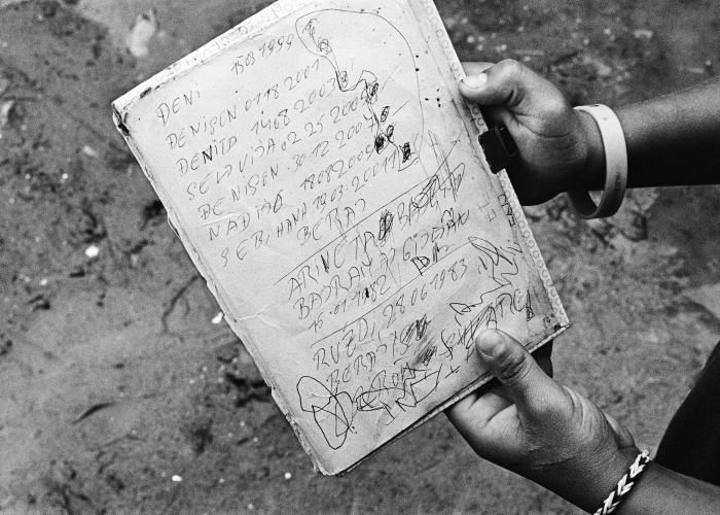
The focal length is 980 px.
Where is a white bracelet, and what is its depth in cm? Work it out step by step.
Location: (610, 166)
Opposite edges: (601, 217), (610, 109)
Span in the image = sqrt((610 - 601)**2 + (217 - 109)**2) = 108 px
Physical span ~ 5.5 cm
Depth = focal length * physical span / span in the image = 980 * 5.5 / 108 = 49.9 cm
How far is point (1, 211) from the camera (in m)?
0.629
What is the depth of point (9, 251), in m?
0.625
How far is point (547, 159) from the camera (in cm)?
49.5
